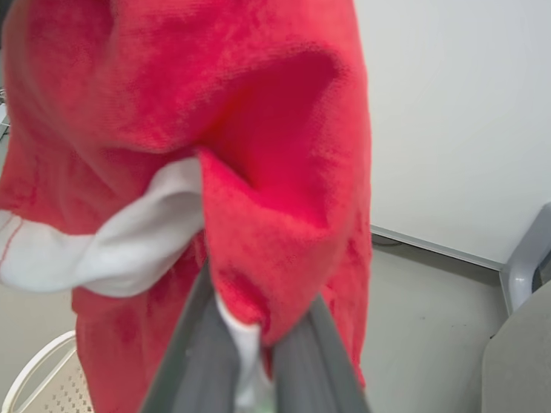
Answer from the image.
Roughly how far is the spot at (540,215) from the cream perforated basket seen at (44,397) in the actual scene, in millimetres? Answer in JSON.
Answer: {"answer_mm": 783}
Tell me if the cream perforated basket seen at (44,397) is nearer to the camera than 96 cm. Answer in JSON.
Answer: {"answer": true}
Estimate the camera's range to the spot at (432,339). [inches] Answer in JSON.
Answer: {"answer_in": 26.3}
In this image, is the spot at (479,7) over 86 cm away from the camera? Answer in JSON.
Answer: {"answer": false}
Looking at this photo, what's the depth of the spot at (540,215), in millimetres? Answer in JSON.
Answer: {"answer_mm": 632}
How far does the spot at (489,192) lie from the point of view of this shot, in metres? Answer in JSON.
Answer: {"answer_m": 0.642}
